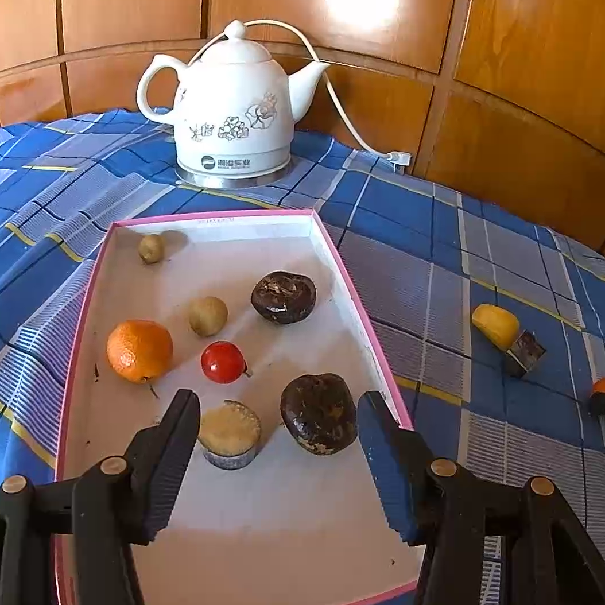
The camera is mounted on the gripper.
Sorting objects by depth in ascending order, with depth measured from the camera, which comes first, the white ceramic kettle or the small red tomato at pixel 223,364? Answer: the small red tomato
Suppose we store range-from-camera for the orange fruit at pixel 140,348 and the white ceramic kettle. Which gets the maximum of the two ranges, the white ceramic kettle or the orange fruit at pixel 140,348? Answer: the white ceramic kettle
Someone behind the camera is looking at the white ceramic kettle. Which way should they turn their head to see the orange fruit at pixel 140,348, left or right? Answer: left
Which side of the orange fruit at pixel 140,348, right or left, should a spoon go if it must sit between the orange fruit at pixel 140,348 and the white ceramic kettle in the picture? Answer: right
